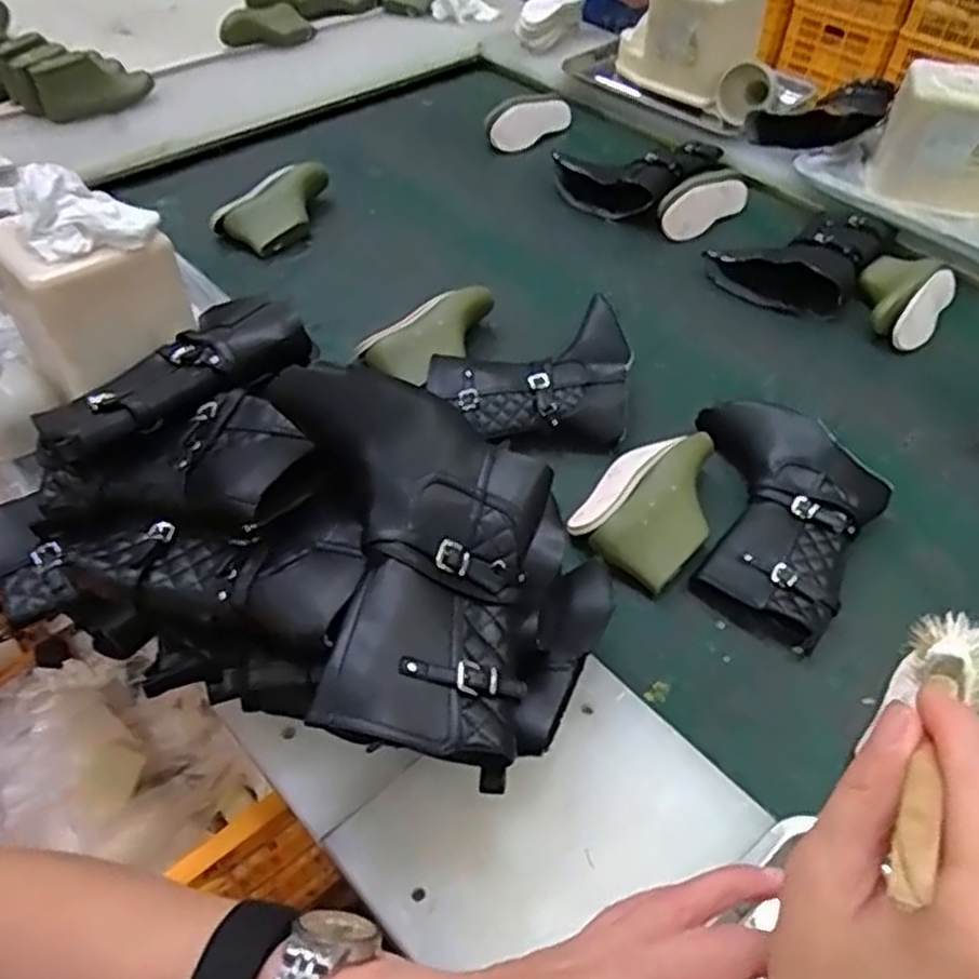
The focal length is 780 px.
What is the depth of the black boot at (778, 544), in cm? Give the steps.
Edges: (811, 418), (719, 611)
Physical span ≈ 21.4 cm
Apparent span = √((811 − 719)² + (611 − 418)²) = 214 px
Distance from the camera = focal length × physical span ÷ apparent span = 780 × 21.4 ÷ 214 = 78.0 cm
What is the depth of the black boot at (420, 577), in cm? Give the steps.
Edges: (409, 384), (412, 749)
Physical span ≈ 24.4 cm
Apparent span = √((412 − 409)² + (749 − 384)²) = 365 px
Distance from the camera = focal length × physical span ÷ apparent span = 780 × 24.4 ÷ 365 = 52.1 cm
